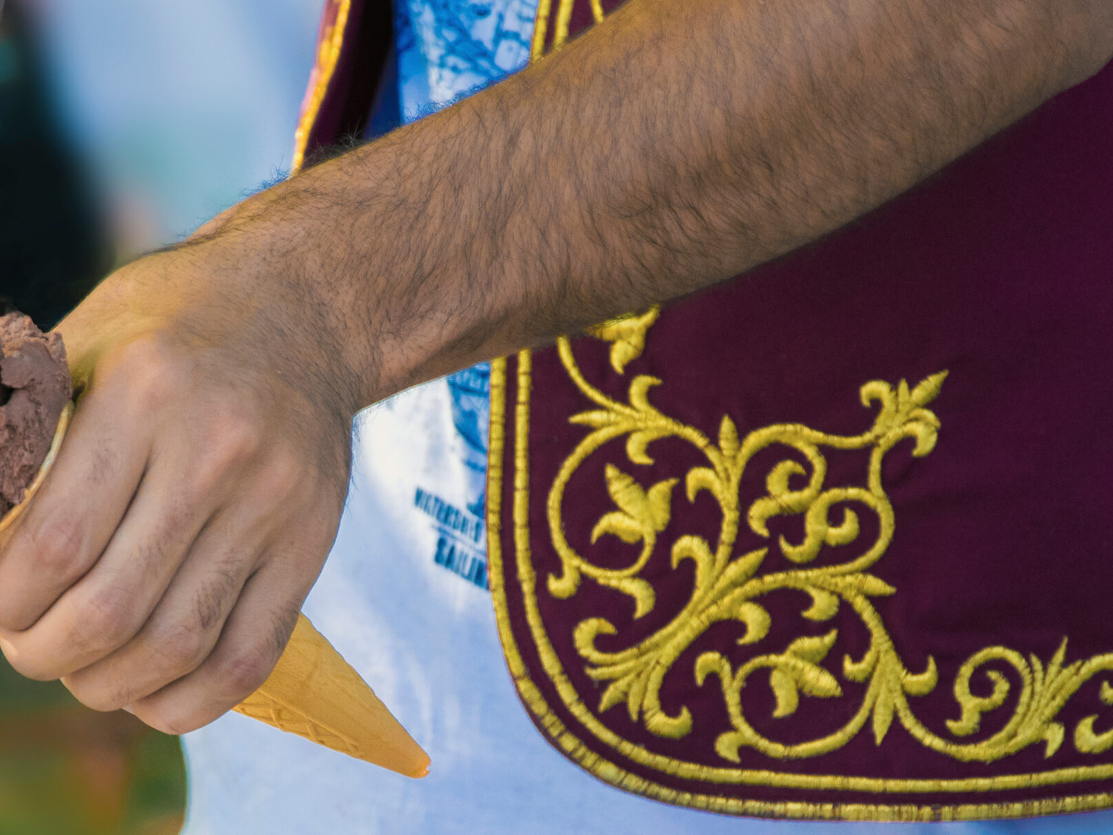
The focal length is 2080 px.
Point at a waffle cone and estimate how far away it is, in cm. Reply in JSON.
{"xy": [288, 687], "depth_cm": 54.7}
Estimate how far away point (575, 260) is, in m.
0.526
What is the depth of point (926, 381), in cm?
64.2
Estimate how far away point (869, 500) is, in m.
0.652
